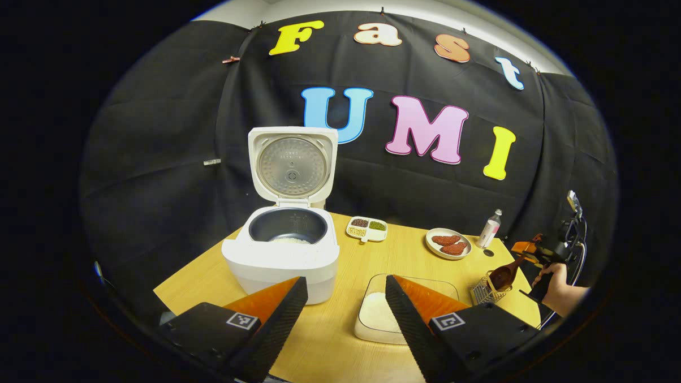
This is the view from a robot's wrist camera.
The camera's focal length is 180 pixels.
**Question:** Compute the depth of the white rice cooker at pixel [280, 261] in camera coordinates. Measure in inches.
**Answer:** 10.7

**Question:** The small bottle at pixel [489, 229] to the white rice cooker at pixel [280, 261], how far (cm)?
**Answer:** 78.6

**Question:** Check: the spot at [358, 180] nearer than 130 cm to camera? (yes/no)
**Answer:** yes

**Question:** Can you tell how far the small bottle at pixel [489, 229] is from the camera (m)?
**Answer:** 0.556

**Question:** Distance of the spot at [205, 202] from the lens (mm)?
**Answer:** 807

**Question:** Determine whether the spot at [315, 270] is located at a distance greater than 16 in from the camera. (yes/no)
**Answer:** no

